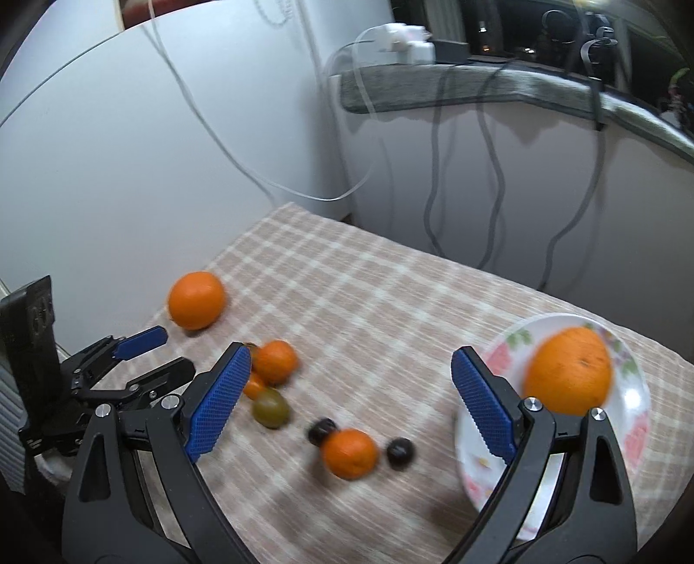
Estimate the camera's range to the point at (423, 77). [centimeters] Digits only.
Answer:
29.9
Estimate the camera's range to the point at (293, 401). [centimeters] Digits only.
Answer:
20.8
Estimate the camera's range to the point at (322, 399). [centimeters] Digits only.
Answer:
20.5
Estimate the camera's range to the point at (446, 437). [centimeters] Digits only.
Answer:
16.2
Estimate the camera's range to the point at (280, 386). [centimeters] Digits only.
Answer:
22.0
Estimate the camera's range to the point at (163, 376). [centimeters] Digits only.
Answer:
13.5
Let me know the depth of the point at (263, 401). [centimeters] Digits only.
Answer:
18.5
